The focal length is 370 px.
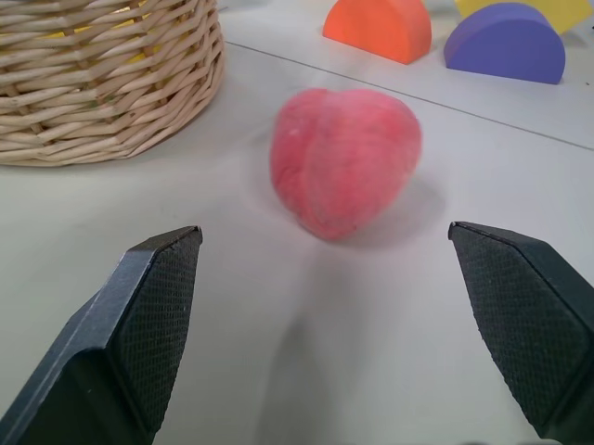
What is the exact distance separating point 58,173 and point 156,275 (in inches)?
6.61

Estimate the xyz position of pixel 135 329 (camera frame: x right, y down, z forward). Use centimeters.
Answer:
(-2.7, 1.9, 6.3)

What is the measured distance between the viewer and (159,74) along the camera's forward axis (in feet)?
0.63

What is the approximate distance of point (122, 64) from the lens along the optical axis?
0.18m

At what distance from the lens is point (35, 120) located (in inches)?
6.77

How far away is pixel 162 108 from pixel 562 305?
20.3 cm

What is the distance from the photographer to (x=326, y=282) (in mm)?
158

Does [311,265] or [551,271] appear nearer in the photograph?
[551,271]

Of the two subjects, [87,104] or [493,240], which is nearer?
[493,240]

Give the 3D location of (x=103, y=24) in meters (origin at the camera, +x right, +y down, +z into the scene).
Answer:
(-0.084, -0.088, 0.161)

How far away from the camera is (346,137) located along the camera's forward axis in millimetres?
148

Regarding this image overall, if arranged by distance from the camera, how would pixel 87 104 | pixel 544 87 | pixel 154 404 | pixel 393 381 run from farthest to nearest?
1. pixel 544 87
2. pixel 87 104
3. pixel 393 381
4. pixel 154 404

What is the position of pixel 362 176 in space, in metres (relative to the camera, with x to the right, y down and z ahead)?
(0.029, -0.019, 0.151)

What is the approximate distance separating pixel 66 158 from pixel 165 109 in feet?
0.19

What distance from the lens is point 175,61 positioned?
0.656 ft

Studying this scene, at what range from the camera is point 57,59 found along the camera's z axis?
0.16 metres

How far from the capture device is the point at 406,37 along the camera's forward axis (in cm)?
33.1

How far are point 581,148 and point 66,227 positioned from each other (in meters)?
0.33

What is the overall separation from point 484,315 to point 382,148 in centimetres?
8.4

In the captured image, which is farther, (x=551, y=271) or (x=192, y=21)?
(x=192, y=21)

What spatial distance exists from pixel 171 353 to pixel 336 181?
9.8 centimetres

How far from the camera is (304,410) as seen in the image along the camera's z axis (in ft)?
0.40

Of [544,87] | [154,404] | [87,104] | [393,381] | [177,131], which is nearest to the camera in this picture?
[154,404]
